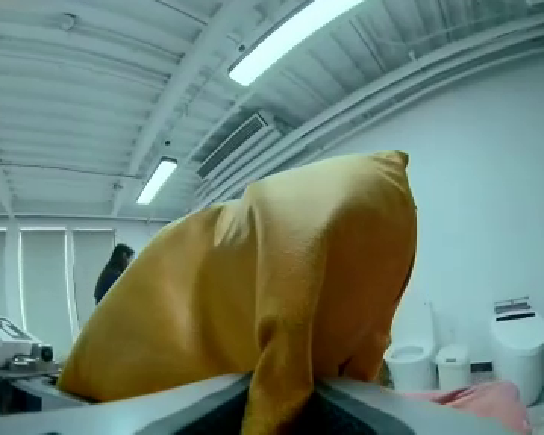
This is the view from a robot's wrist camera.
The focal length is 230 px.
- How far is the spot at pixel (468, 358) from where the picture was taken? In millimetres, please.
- 1073mm
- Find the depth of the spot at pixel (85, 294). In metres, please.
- 2.994m
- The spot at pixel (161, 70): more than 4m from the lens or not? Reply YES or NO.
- NO
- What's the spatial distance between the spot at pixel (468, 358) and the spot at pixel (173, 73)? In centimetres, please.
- 317.0cm
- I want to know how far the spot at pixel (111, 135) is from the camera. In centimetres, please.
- 221.6cm
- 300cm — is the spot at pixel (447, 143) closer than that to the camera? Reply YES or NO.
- YES
